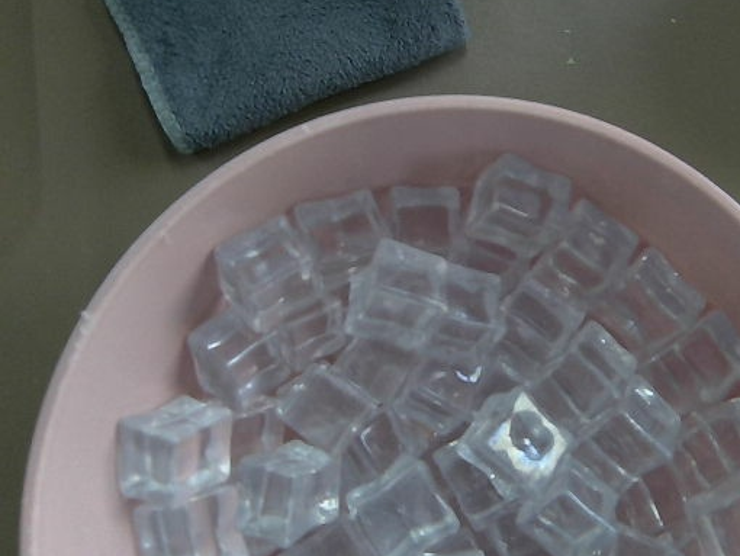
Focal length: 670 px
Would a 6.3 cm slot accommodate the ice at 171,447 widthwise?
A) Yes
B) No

A)

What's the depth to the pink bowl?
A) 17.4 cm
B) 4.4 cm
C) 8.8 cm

A)

